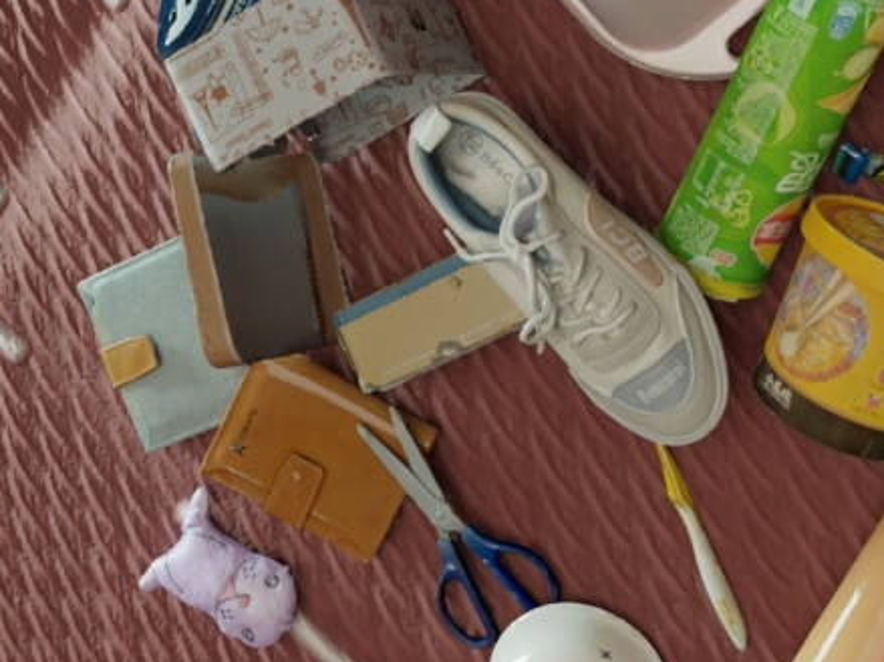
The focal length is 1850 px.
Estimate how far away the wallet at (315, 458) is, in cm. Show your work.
Edge pixels: (229, 407), (404, 498)
Real span across the view ~ 12.9 cm
Span in the image = sqrt((404 - 229)**2 + (498 - 407)**2) = 197 px
Depth = focal length * real span / span in the image = 1850 * 12.9 / 197 = 121.1 cm
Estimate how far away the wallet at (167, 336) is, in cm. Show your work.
Edge pixels: (122, 260), (209, 433)
Real span across the view ~ 13.2 cm
Span in the image = sqrt((209 - 122)**2 + (433 - 260)**2) = 194 px
Depth = focal length * real span / span in the image = 1850 * 13.2 / 194 = 125.9 cm
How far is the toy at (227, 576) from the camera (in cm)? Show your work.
Edge pixels: (159, 555), (290, 629)
Real span across the view ~ 10.2 cm
Span in the image = sqrt((290 - 159)**2 + (629 - 555)**2) = 150 px
Depth = focal length * real span / span in the image = 1850 * 10.2 / 150 = 125.8 cm
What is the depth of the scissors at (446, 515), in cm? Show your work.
Edge pixels: (359, 425), (541, 608)
Real span across the view ~ 16.4 cm
Span in the image = sqrt((541 - 359)**2 + (608 - 425)**2) = 258 px
Depth = focal length * real span / span in the image = 1850 * 16.4 / 258 = 117.6 cm
